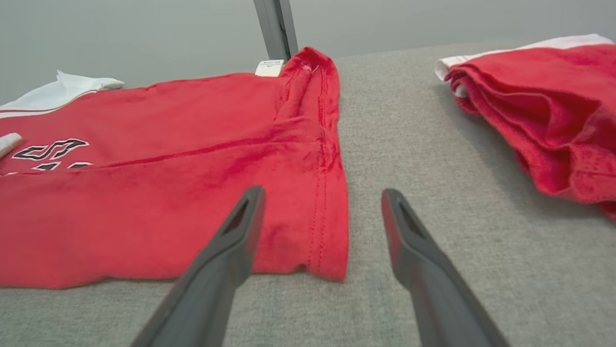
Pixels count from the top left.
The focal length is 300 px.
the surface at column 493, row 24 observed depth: 0.527 meters
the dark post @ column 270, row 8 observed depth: 0.556 meters
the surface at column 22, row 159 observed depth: 0.257 meters
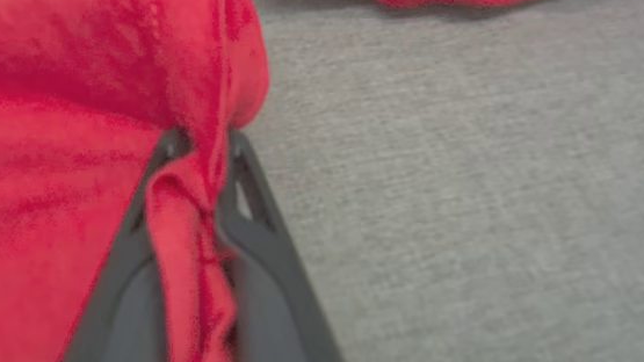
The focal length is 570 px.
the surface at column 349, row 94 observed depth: 0.159 meters
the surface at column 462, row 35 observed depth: 0.176 meters
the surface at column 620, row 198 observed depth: 0.156 meters
